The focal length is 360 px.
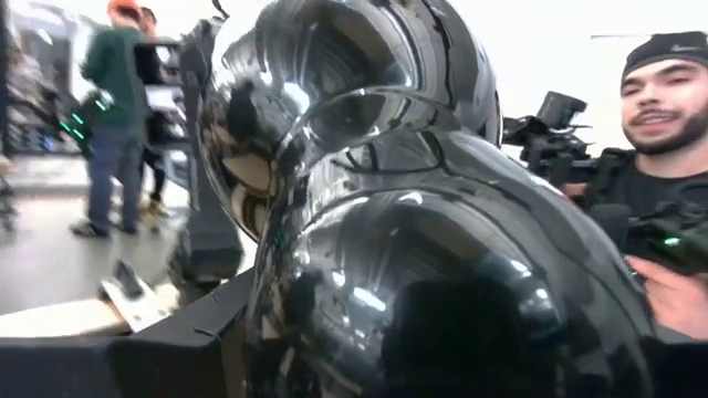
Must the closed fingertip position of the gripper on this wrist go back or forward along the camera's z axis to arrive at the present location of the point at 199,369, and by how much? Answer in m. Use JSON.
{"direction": "back", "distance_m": 0.058}

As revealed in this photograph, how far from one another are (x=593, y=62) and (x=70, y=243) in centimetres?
397.7

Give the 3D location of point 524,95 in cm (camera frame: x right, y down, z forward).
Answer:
(141.3, -88.9, 298.6)

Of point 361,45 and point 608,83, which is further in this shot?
point 608,83

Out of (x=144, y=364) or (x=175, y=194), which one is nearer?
(x=144, y=364)

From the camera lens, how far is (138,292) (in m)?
0.528

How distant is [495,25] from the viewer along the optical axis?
10.260ft

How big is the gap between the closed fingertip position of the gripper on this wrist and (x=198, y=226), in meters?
0.399

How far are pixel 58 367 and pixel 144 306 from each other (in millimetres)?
557

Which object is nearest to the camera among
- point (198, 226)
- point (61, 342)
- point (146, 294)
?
point (61, 342)

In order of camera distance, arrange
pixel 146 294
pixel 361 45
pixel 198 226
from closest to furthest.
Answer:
pixel 361 45 → pixel 198 226 → pixel 146 294

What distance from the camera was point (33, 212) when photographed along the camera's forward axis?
2.615m

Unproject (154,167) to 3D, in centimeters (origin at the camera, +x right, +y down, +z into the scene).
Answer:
(-158.9, -26.9, 280.4)

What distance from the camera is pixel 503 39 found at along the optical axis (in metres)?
3.060

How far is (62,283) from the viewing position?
1841mm

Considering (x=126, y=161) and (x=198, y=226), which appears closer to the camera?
(x=198, y=226)

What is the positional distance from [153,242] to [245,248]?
2.388 metres

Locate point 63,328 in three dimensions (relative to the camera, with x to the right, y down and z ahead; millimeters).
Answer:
(-375, 163, 454)

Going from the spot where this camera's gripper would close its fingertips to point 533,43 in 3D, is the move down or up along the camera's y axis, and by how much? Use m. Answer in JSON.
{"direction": "up", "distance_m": 1.336}

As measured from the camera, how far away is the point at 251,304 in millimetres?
70

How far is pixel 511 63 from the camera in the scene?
3.027m

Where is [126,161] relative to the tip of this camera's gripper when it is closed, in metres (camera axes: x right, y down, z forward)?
(-1.571, -0.289, 2.308)

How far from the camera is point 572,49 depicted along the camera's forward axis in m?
2.856

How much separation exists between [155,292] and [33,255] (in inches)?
85.49

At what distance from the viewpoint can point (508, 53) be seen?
3040 millimetres

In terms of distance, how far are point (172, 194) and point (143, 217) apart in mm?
291

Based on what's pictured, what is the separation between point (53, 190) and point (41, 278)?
137.1 cm
